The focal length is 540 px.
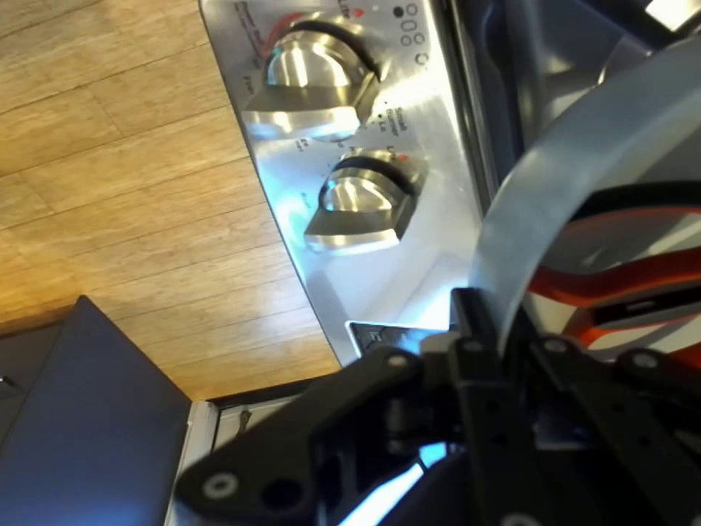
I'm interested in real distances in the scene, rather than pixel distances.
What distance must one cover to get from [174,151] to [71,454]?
947mm

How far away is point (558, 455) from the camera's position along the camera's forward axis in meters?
0.09

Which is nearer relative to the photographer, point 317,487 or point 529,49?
point 317,487

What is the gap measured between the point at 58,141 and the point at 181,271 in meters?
0.49

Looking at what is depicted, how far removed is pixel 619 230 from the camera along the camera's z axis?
6.74 inches

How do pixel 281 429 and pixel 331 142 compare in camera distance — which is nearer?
pixel 281 429

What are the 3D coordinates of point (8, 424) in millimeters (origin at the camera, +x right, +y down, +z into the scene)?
(-902, 429, 1474)

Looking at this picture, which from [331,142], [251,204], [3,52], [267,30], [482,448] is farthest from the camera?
[251,204]

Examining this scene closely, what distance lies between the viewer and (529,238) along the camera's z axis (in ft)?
0.43

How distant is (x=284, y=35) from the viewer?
0.23 m

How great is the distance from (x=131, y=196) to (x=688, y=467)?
1.55m

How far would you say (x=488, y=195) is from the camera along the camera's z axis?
27.1 centimetres

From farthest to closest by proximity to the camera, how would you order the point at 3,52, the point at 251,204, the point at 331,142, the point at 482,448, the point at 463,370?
1. the point at 251,204
2. the point at 3,52
3. the point at 331,142
4. the point at 463,370
5. the point at 482,448

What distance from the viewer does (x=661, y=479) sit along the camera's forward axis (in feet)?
0.24

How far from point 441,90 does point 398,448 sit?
6.29 inches

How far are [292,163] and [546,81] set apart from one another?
14.4cm

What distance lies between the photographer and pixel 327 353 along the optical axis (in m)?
1.98

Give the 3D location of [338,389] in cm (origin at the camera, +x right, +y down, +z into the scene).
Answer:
(-0.2, 2.5, 10.8)

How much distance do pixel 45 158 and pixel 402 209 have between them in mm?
1401

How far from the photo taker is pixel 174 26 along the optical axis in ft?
3.78

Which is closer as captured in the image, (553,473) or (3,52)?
(553,473)

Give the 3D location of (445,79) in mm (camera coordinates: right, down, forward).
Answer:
(40, -77, 224)

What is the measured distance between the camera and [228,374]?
6.820ft
